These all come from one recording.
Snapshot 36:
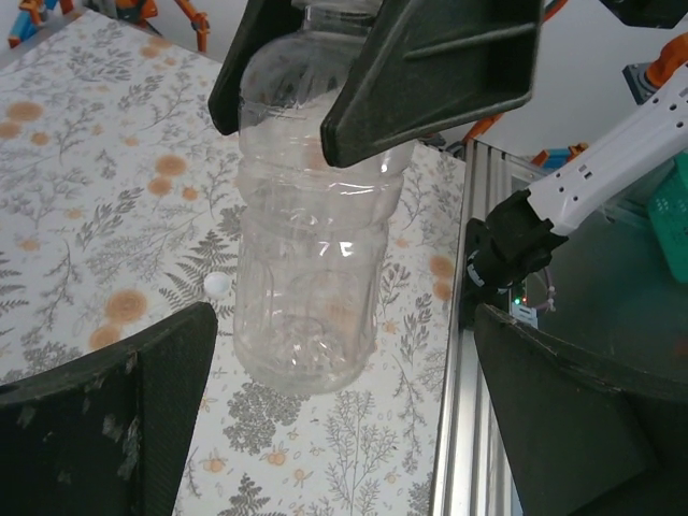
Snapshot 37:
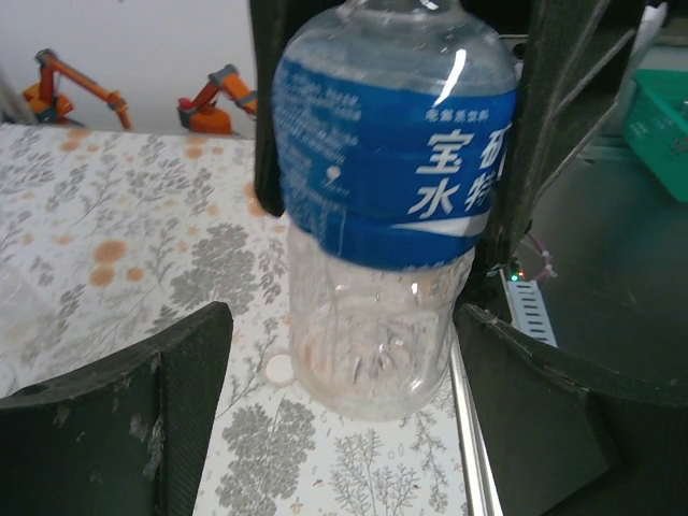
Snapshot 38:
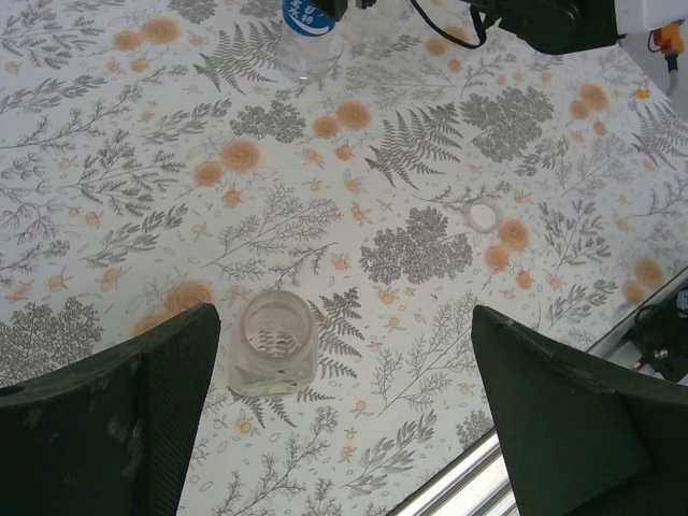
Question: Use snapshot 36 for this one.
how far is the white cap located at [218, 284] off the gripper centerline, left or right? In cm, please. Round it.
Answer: 15 centimeters left

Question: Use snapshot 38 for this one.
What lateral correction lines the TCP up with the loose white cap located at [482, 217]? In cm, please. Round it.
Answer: 16 centimeters right

